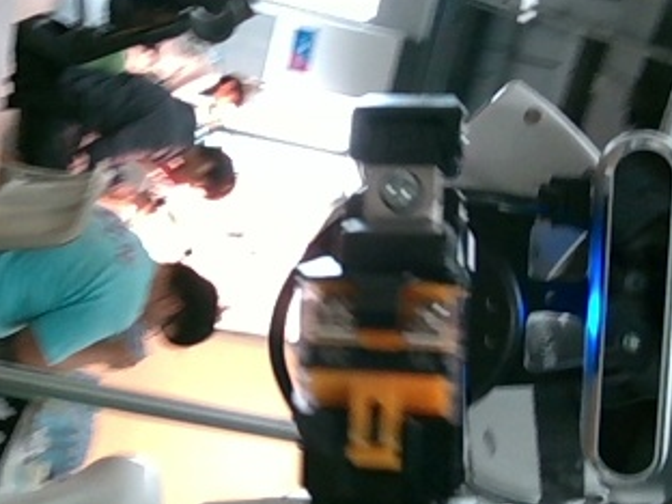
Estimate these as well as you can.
Prompt: distance from camera to pixel [593, 322]? A rough figure will do.
Response: About 28 cm

Prompt: Looking at this photo, is pixel [614, 427] or pixel [369, 201] farther from where the picture was taken?
Response: Pixel [614, 427]

Prompt: Say which is nearer to the lens: pixel [457, 311] or pixel [642, 373].
Response: Pixel [457, 311]

Prompt: Depth reading at pixel [649, 410]? A rough figure will do.
Response: About 28 cm

Prompt: distance from pixel [614, 427] to pixel [593, 322]? A rough figure will do.
Response: About 4 cm

Prompt: How far is pixel [470, 345] from where the picture was taken? A rough figure will do.
Response: About 28 cm

Prompt: Work out how far pixel [457, 311] is from pixel [642, 373]. A rough figure will do.
Response: About 13 cm

